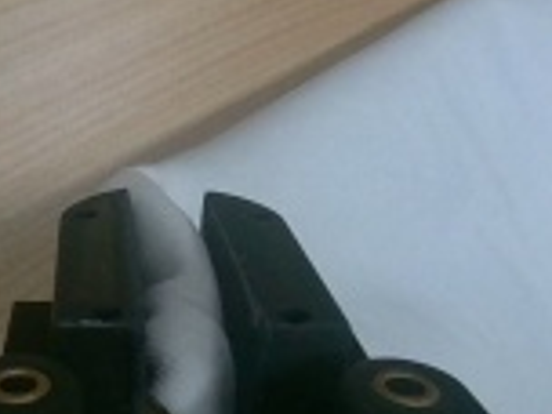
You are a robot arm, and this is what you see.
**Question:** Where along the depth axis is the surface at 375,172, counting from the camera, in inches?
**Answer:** about 7.3 inches

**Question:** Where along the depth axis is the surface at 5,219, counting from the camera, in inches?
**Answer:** about 6.5 inches

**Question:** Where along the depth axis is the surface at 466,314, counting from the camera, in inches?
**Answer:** about 7.3 inches

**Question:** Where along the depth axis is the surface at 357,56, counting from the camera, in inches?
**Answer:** about 8.1 inches

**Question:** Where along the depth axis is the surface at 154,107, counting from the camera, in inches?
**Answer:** about 7.6 inches

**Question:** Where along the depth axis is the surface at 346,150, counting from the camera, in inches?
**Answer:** about 7.2 inches

